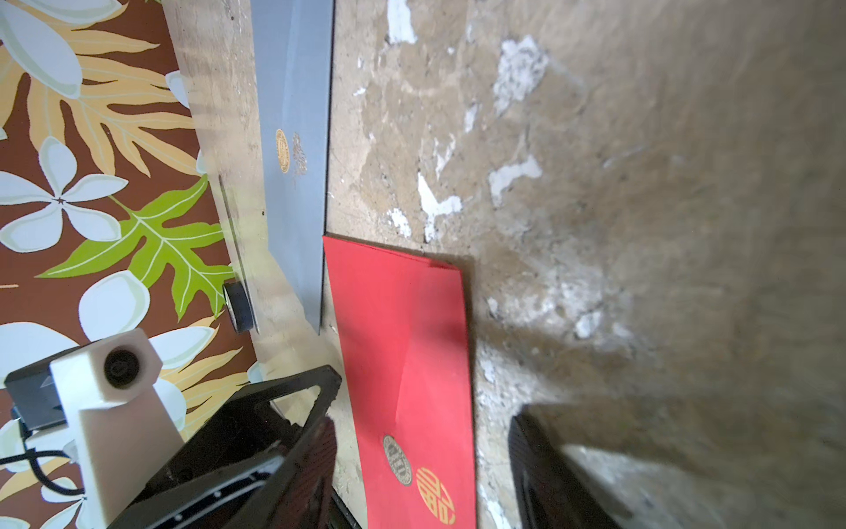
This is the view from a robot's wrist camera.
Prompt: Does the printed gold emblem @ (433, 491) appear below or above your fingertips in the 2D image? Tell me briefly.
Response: The printed gold emblem @ (433, 491) appears below the fingertips in the 2D image.

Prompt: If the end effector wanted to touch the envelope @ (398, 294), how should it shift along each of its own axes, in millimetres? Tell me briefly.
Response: It's 10 millimetres left, 22 millimetres up and 43 millimetres forward.

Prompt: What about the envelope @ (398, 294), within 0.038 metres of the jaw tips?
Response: no

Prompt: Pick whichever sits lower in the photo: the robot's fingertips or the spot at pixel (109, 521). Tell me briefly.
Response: The spot at pixel (109, 521) is lower in the photo.

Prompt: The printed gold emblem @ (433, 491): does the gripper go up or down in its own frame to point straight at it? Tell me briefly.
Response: You'd move down.

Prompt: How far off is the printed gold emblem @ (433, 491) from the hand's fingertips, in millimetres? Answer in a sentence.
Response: Right now, the printed gold emblem @ (433, 491) is 64 millimetres from the gripper tips.

